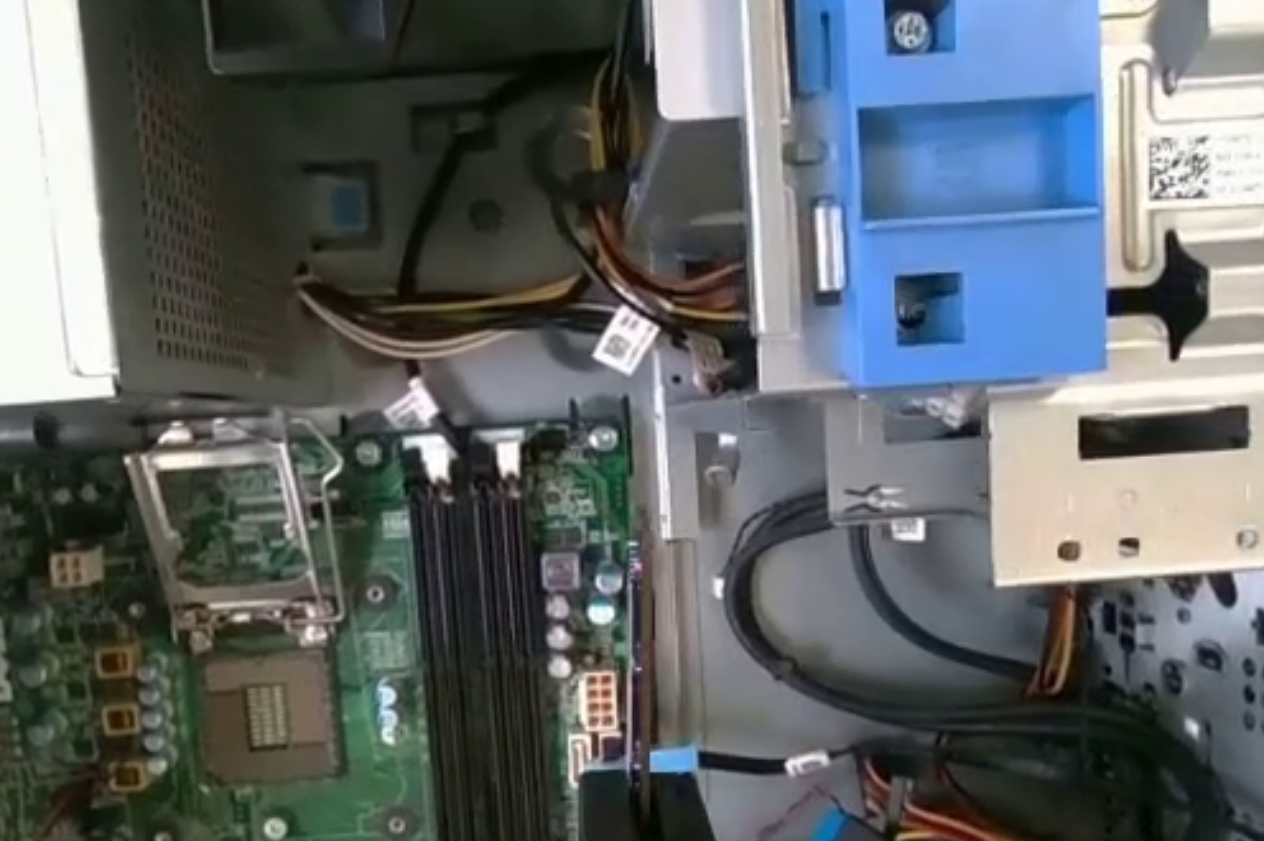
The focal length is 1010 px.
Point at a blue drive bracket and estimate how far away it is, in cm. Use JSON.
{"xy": [951, 26], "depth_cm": 15.1}
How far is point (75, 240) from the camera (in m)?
0.163
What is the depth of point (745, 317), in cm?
28.1
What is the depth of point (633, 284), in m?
0.271
